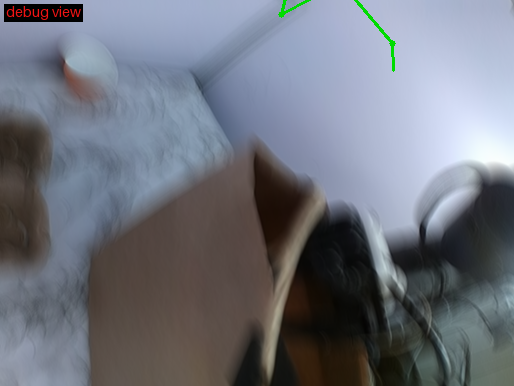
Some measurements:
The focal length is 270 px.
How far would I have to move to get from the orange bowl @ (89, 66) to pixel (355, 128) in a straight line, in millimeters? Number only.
655
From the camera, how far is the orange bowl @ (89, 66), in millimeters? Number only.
426
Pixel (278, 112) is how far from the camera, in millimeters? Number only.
760
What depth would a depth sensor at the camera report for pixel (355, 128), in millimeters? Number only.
681
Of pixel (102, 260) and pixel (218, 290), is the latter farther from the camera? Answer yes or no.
no
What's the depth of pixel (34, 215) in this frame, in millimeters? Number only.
256
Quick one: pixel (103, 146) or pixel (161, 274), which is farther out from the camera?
pixel (103, 146)
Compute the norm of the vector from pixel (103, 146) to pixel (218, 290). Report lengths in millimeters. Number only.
412
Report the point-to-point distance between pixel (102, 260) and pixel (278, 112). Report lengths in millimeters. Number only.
624
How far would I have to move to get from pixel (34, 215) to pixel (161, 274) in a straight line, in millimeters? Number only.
223
